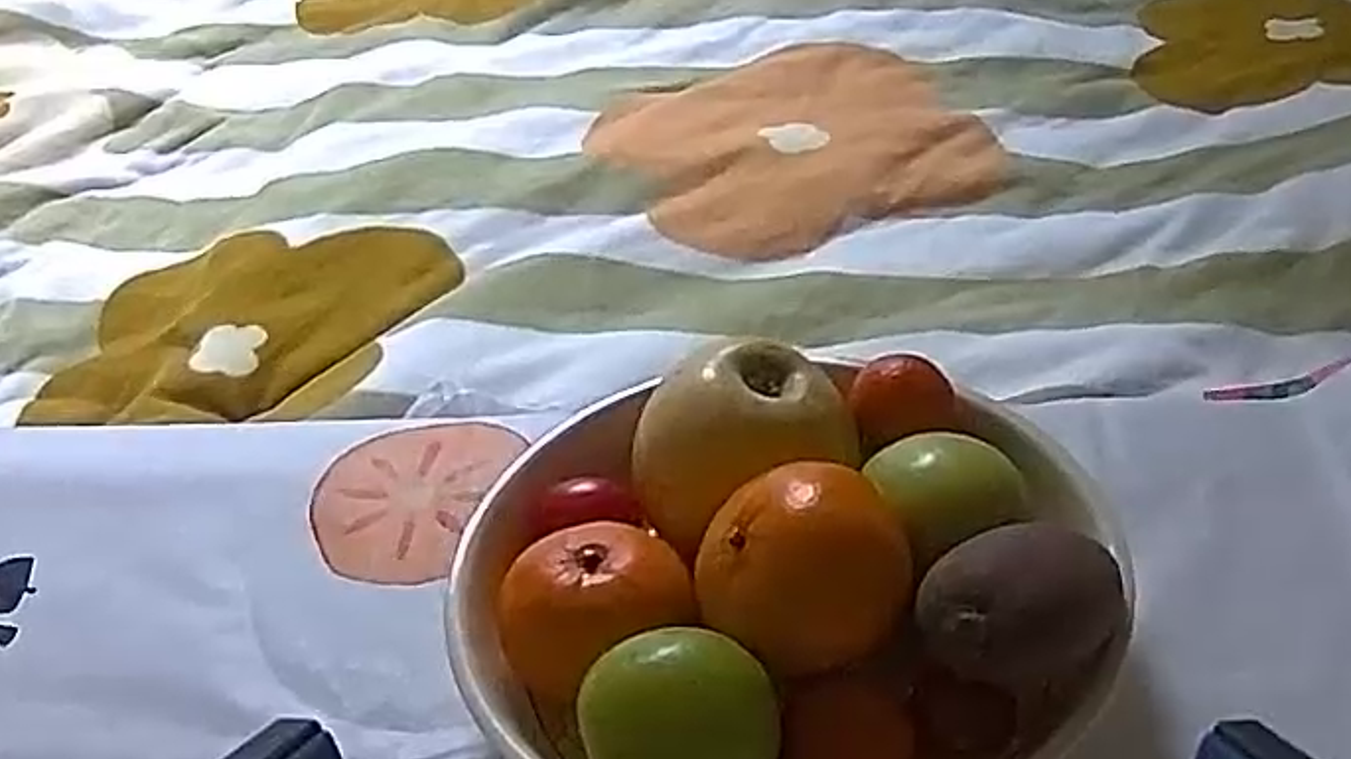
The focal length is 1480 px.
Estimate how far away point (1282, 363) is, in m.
0.808
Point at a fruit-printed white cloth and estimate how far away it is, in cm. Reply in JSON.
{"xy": [109, 620], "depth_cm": 46.7}
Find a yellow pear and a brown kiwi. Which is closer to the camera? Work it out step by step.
Yellow pear: pixel (744, 413), depth ≈ 43.7 cm
Brown kiwi: pixel (1020, 596), depth ≈ 38.1 cm
Compare the depths: 38.1 < 43.7
Answer: brown kiwi
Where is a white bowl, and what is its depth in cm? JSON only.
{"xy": [488, 560], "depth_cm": 44.1}
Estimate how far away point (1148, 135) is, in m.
1.017
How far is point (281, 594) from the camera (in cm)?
47.5
